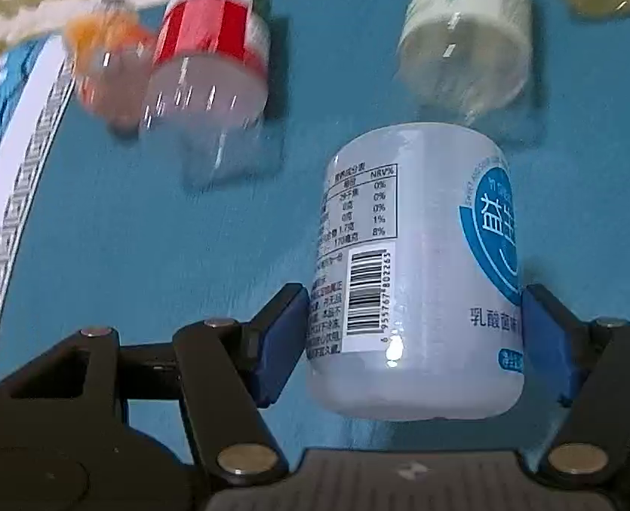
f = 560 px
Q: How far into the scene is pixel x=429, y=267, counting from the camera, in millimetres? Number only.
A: 125
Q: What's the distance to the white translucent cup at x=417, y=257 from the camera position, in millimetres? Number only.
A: 127
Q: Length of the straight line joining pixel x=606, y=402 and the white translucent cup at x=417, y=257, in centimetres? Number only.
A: 6.5
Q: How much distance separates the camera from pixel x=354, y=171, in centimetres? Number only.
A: 14.4
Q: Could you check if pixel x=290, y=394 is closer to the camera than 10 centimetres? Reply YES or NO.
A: NO
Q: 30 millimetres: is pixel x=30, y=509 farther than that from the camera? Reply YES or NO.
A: YES
